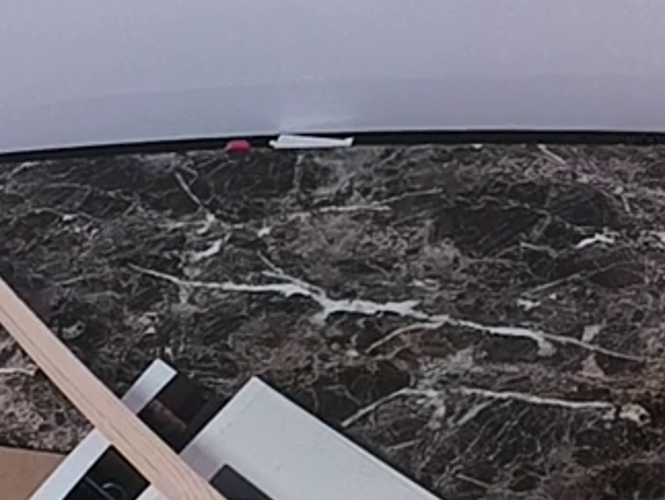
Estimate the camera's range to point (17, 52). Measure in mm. Estimated at 516 mm.
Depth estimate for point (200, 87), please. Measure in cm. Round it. It's 53 cm away.
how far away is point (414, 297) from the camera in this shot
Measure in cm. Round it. Approximately 42 cm.
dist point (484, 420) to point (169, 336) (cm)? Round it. Somewhere around 20 cm.
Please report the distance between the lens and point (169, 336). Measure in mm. Around 426 mm.
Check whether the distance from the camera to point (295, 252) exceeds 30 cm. Yep
